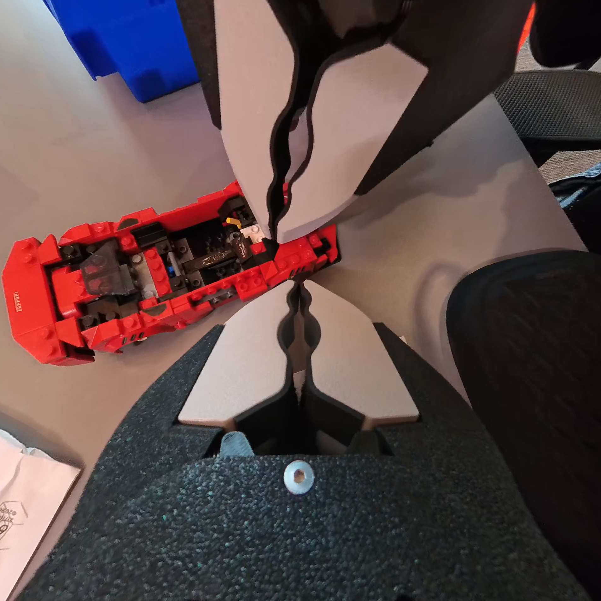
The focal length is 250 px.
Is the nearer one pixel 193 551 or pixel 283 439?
pixel 193 551

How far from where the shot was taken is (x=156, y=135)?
19.0cm

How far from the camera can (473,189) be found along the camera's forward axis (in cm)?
18.9

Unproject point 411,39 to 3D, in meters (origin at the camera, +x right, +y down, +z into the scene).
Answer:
(0.027, -0.065, 0.063)

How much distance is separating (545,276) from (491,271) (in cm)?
2.7

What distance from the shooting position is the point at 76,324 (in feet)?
0.39

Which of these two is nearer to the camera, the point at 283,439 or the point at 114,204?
the point at 283,439

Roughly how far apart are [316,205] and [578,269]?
0.17 metres

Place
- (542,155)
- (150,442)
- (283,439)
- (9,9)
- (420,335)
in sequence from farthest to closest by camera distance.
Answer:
(542,155) → (9,9) → (420,335) → (283,439) → (150,442)

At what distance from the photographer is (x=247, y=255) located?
0.14m

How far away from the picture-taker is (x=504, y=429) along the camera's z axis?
5.23 inches

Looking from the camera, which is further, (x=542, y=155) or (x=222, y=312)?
(x=542, y=155)

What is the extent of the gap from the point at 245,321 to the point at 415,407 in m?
0.06

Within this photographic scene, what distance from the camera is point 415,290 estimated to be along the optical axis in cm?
16.6

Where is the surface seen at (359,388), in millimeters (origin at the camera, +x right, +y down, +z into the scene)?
(16, 25, 71)

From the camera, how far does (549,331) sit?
141mm

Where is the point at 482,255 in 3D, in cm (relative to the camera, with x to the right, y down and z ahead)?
(12.5, -3.1, 17.4)

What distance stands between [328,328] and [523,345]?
0.12 m

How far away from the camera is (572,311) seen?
145mm

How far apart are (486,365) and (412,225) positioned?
99 mm

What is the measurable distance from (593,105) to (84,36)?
18.17 inches

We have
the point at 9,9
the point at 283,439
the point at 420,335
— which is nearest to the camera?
the point at 283,439

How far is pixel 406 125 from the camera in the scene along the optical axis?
0.251ft
